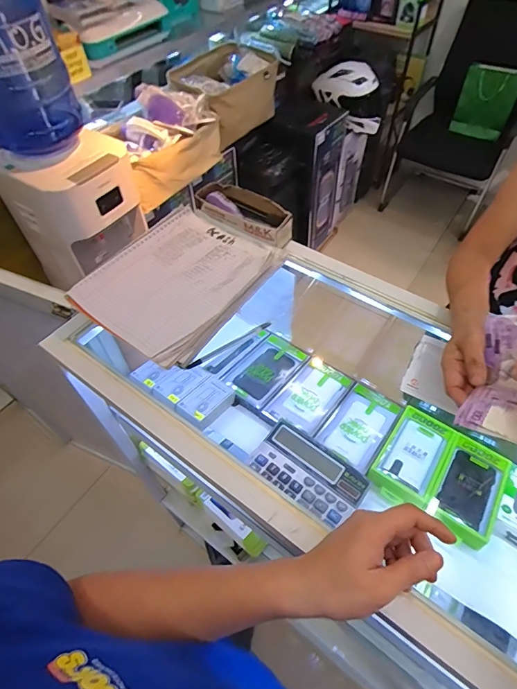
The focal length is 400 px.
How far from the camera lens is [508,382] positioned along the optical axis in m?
0.436

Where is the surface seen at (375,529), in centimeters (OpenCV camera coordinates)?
(10.2, 16.2, 35.0)

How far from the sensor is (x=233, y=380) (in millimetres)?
830

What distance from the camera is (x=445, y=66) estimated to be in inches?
84.59

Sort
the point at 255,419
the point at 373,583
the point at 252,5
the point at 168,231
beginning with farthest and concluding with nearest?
the point at 252,5, the point at 255,419, the point at 168,231, the point at 373,583

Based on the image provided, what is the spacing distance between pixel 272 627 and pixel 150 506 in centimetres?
58.5

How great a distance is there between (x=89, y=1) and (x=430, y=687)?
6.965ft

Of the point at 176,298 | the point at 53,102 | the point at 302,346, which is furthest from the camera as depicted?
the point at 53,102

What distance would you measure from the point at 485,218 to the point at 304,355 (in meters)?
0.422

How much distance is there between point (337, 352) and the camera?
0.930 metres

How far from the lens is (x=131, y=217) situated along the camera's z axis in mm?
1318

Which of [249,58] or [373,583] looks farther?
[249,58]

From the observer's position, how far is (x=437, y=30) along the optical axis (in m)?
2.109

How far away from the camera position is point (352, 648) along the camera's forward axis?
1.134 metres

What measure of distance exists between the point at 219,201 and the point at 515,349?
1.692 ft

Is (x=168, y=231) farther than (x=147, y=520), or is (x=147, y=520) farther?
(x=147, y=520)

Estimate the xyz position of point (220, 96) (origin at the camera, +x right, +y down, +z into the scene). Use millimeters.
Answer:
(-143, -921, 1484)

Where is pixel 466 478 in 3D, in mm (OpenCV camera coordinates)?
(359, 232, 691)

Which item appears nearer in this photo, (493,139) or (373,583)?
(373,583)

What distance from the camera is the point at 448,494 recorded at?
0.666 m

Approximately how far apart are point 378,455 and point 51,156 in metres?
1.163

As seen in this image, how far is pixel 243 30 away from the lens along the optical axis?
6.193 feet

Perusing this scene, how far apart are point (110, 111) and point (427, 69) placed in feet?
5.667
